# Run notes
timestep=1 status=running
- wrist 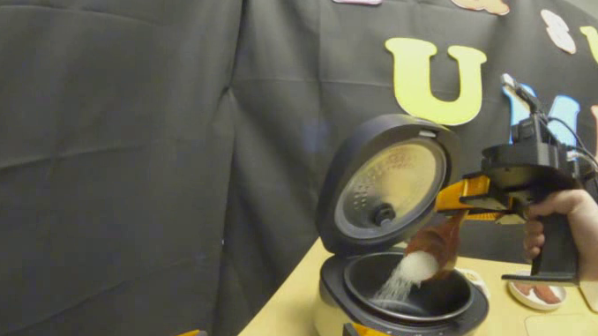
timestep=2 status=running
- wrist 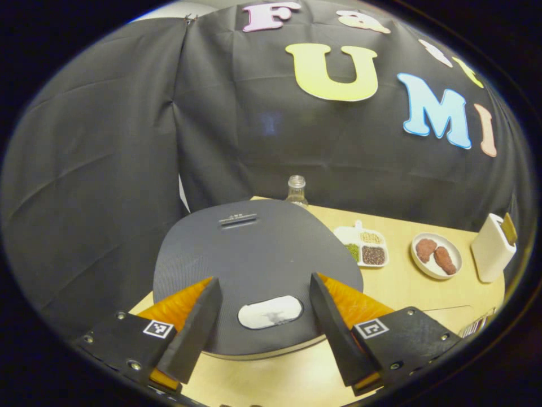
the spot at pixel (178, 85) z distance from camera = 593 mm.
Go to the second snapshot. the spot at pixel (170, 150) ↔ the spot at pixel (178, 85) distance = 385 mm.
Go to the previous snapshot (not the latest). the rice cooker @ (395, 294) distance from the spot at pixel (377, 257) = 105 mm.
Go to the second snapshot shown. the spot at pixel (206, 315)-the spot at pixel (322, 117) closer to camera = The spot at pixel (206, 315).
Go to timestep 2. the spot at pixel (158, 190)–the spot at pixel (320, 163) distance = 690 mm.
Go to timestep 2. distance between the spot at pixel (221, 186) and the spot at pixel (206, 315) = 744 mm.
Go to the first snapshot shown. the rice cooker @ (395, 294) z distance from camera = 476 mm.
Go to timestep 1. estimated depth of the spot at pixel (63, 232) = 468 mm.
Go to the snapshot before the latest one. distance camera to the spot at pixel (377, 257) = 479 mm.
